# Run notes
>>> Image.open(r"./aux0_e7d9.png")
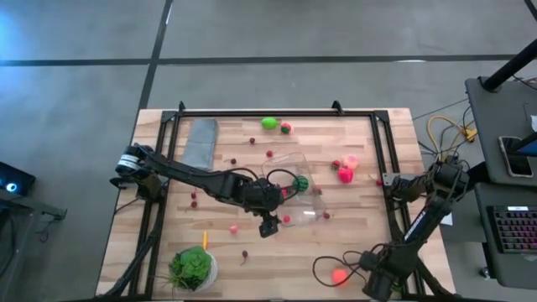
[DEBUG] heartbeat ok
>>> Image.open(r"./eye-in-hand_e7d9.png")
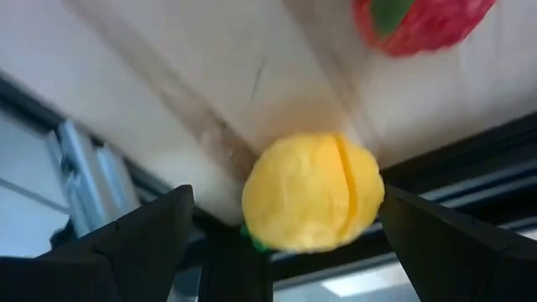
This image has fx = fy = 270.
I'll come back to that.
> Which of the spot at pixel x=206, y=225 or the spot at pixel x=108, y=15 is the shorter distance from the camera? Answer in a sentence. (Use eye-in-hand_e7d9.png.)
The spot at pixel x=206, y=225 and the spot at pixel x=108, y=15 differ in depth, and the closer of them is the spot at pixel x=108, y=15.
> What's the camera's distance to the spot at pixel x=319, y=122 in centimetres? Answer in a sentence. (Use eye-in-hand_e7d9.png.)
The distance from the camera to the spot at pixel x=319, y=122 is 12.0 cm.
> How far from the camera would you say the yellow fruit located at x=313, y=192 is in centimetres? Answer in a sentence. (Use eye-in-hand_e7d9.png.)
Seen from the camera, the yellow fruit located at x=313, y=192 lies at a depth of 9.7 cm.
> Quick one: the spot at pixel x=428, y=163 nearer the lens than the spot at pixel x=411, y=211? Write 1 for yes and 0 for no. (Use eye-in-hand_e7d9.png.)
0
